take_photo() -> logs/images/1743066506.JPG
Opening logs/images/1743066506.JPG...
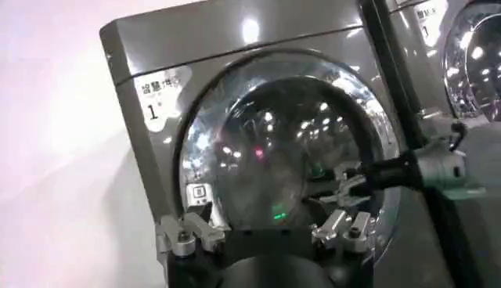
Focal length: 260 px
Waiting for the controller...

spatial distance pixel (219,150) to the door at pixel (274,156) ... 12.9 cm
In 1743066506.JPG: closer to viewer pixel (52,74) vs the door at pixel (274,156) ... the door at pixel (274,156)
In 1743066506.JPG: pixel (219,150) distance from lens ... 54.5 cm
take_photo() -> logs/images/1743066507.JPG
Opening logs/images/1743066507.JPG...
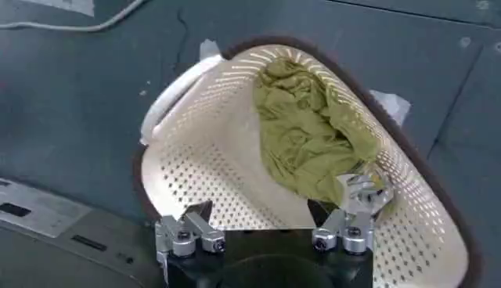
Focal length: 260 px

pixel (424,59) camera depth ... 28.9 cm
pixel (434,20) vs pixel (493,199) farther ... pixel (493,199)
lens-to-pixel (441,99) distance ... 30.0 cm
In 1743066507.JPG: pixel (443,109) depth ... 30.3 cm
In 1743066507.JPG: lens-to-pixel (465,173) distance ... 32.4 cm
